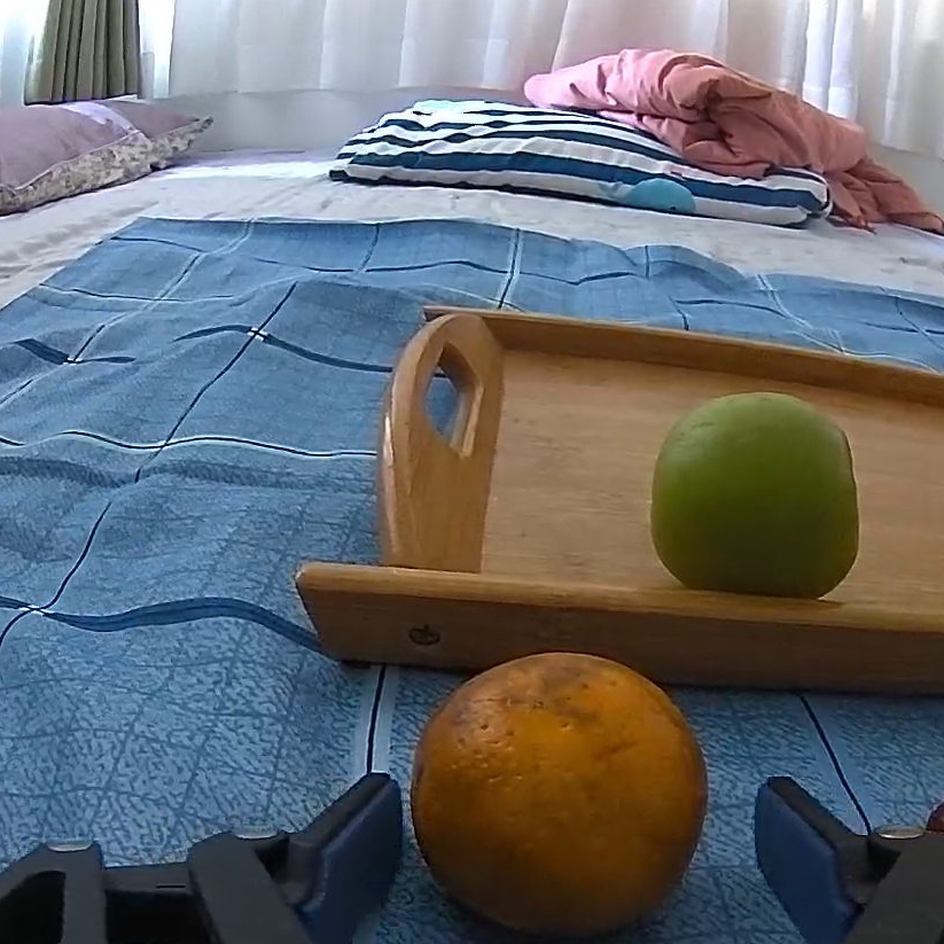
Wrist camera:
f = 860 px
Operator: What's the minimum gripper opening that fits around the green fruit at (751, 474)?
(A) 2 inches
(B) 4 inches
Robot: A
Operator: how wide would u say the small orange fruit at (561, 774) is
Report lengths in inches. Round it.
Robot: 2 inches.
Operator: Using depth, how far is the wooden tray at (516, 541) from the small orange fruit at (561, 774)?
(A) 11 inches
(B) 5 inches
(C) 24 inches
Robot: B
